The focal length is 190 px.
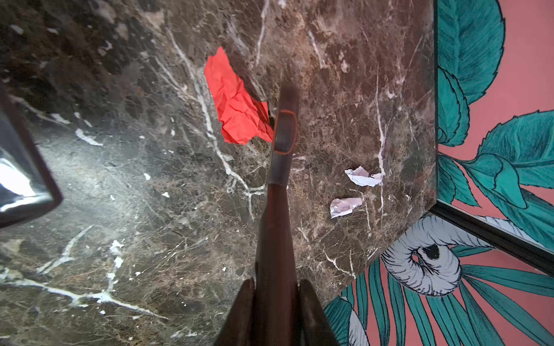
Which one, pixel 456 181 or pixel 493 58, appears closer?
pixel 493 58

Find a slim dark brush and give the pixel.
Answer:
(279,195)

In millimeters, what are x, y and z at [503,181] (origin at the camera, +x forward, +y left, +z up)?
(399, -472, -2)

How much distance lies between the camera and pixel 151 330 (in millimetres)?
297

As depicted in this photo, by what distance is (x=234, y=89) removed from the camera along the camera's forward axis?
218 millimetres

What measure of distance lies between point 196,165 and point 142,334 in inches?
10.43

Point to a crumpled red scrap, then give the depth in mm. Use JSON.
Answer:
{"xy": [237, 104], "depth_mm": 224}

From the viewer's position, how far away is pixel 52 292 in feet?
0.723

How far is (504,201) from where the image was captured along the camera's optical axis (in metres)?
0.422

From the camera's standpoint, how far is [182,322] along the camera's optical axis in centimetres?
31.7

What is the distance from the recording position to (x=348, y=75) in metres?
0.272

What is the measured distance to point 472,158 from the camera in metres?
0.422

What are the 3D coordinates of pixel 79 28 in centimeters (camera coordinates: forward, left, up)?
(15.6, 15.7, 11.4)

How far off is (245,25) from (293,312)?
0.237 metres

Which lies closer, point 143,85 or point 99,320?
point 143,85

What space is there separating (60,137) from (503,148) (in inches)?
25.70

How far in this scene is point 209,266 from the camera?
29.8 centimetres

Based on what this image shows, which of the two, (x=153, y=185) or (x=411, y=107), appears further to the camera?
(x=411, y=107)

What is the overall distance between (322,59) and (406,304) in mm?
556
